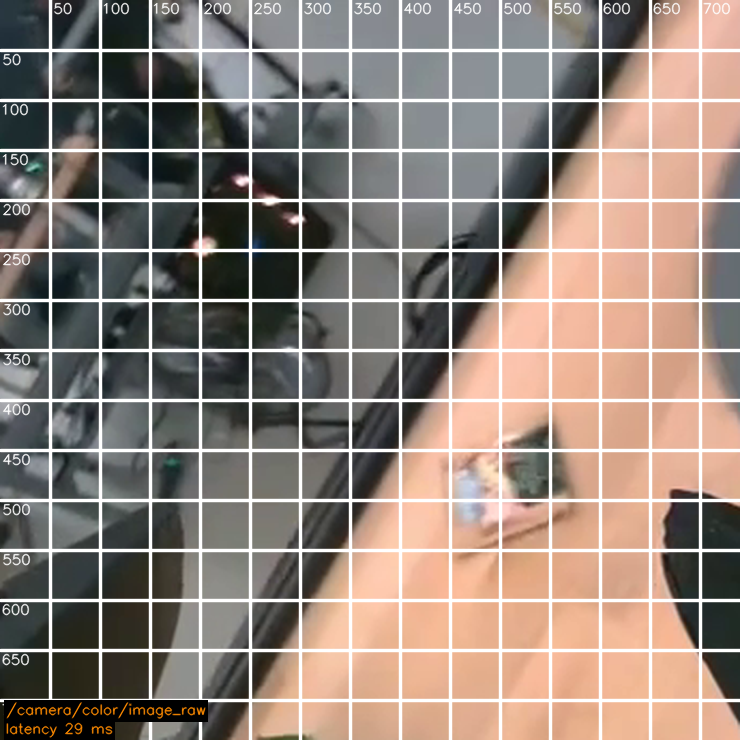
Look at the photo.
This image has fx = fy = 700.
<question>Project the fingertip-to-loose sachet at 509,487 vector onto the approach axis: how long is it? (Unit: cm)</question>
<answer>24.8cm.</answer>
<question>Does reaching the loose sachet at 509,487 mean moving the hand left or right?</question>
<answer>Right.</answer>
